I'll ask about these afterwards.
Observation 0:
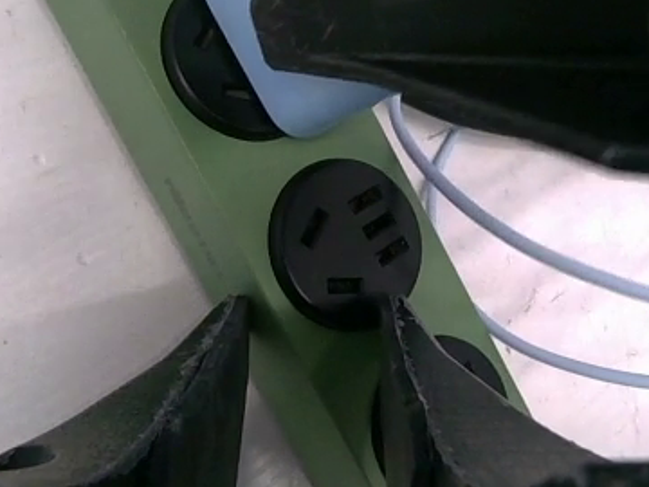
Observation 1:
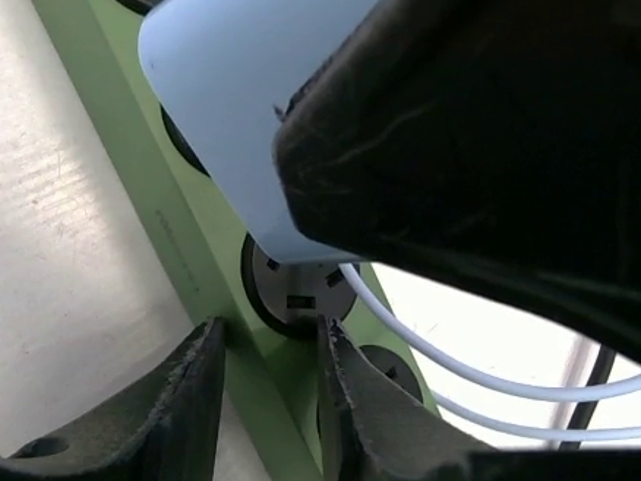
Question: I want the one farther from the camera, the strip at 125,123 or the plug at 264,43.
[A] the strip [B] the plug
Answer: A

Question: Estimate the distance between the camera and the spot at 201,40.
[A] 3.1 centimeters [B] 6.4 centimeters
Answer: B

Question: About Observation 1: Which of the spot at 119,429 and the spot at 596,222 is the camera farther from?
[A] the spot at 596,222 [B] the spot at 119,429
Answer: B

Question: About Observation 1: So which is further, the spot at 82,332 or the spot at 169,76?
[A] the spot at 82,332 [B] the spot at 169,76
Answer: A

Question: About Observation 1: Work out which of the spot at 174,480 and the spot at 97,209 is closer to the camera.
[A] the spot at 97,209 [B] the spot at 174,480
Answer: B

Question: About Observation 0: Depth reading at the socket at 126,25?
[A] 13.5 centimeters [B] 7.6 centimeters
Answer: A

